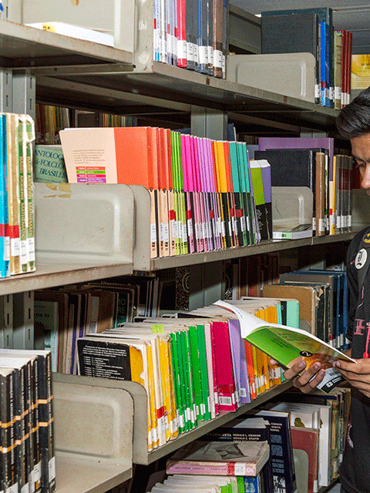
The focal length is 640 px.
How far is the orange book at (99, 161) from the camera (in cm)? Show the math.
Edges: (63, 157), (147, 157)
Actual span ≈ 20.4 cm
Apparent span = 147 - 63 = 84 px
Depth = focal length * actual span / apparent span = 640 * 20.4 / 84 = 155.4 cm
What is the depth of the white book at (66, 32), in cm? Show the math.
Edges: (26, 23), (113, 44)
Actual span ≈ 17.8 cm
Apparent span = sqrt((113 - 26)^2 + (44 - 23)^2) = 89 px
Depth = focal length * actual span / apparent span = 640 * 17.8 / 89 = 128.0 cm
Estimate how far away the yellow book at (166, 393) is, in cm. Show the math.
Edges: (163, 333), (172, 439)
Actual span ≈ 26.7 cm
Apparent span = sqrt((172 - 163)^2 + (439 - 333)^2) = 106 px
Depth = focal length * actual span / apparent span = 640 * 26.7 / 106 = 161.2 cm
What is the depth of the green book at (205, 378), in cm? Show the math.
Edges: (199, 324), (209, 419)
Actual span ≈ 26.4 cm
Apparent span = sqrt((209 - 199)^2 + (419 - 324)^2) = 96 px
Depth = focal length * actual span / apparent span = 640 * 26.4 / 96 = 176.0 cm
